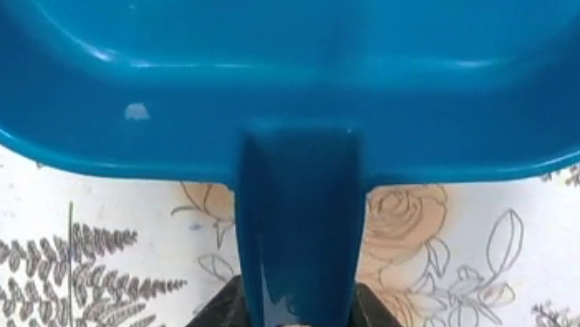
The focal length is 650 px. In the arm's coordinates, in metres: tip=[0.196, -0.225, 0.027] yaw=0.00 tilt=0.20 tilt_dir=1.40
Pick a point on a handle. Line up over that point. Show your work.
Handle: pixel (299, 193)
Spot straight below the gripper: (300, 295)
Gap right in the image ~ -0.001 m
Gap up in the image ~ 0.045 m
Image right, in the arm's axes = (cos(yaw), sin(yaw)) = (cos(0.00), sin(0.00)) = (1.000, 0.000)
Image up, in the arm's axes = (-sin(yaw), cos(yaw)) = (0.000, 1.000)
Move = gap right * image right + gap up * image up = -0.001 * (1.000, 0.000) + 0.045 * (0.000, 1.000) = (-0.001, 0.045) m
New position = tip + move = (0.196, -0.225) + (-0.001, 0.045) = (0.195, -0.180) m
Distance to move = sqrt((-0.001)**2 + 0.045**2) = 0.045 m
Lined up to begin with (within 0.02 m)? 0.045 >= 0.02, so no
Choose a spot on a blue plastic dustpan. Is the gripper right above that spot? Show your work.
Blue plastic dustpan: pixel (299, 10)
Spot straight below the gripper: (300, 295)
Gap right in the image ~ 0.000 m
Gap up in the image ~ 0.066 m
Image right, in the arm's axes = (cos(yaw), sin(yaw)) = (cos(0.00), sin(0.00)) = (1.000, 0.000)
Image up, in the arm's axes = (-sin(yaw), cos(yaw)) = (0.000, 1.000)
Move = gap right * image right + gap up * image up = 0.000 * (1.000, 0.000) + 0.066 * (0.000, 1.000) = (0.000, 0.066) m
New position = tip + move = (0.196, -0.225) + (0.000, 0.066) = (0.196, -0.159) m
Distance to move = sqrt(0.000**2 + 0.066**2) = 0.066 m
Lined up (within 0.02 m)? 0.066 >= 0.02, so no
